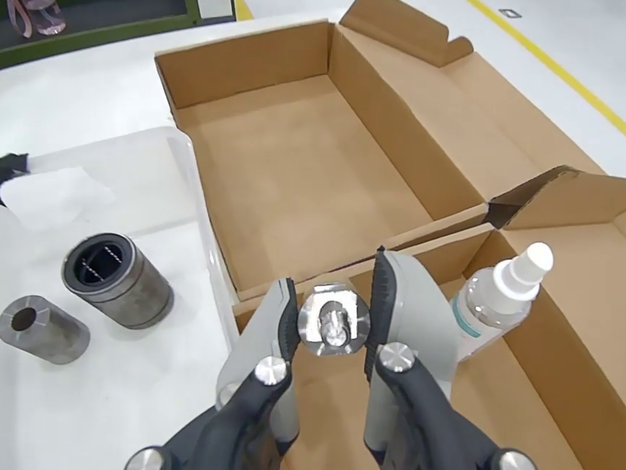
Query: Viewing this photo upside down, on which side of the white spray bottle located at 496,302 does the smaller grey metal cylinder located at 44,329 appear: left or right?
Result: right
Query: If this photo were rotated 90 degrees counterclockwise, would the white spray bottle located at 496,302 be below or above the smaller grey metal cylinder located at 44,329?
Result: above
